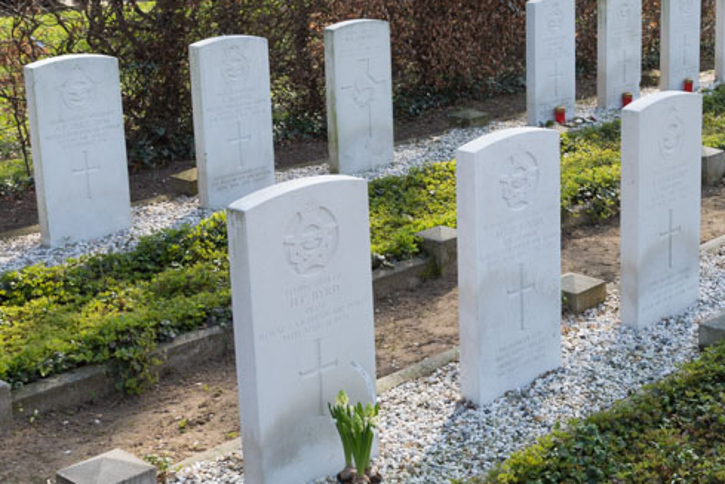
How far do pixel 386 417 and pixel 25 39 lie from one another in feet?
18.7

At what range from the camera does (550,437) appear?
4937mm

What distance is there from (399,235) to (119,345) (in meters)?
2.03

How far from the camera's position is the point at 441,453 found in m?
4.97

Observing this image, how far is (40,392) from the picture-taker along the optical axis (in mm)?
5974

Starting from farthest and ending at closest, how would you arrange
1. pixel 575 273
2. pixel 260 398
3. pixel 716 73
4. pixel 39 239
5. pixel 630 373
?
pixel 716 73
pixel 39 239
pixel 575 273
pixel 630 373
pixel 260 398

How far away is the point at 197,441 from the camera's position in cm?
562

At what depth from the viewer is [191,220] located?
27.1 feet

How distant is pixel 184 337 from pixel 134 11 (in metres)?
4.30

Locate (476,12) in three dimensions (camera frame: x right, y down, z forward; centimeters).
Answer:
(114, -231, 1170)

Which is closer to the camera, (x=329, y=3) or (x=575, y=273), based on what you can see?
(x=575, y=273)

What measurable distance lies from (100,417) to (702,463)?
9.58 feet

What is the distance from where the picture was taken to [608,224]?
8305 mm

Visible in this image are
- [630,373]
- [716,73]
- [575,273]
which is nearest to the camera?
[630,373]

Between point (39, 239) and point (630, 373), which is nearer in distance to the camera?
point (630, 373)

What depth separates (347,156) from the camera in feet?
30.5

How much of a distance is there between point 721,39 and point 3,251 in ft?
24.7

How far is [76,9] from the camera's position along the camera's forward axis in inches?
386

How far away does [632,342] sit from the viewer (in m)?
5.98

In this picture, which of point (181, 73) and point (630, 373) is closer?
point (630, 373)

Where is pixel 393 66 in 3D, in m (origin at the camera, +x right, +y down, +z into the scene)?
(0.30, -1.71, 11.42)

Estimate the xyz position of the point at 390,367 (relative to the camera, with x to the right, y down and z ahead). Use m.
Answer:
(0.15, 0.65, 6.25)

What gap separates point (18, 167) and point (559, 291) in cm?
571
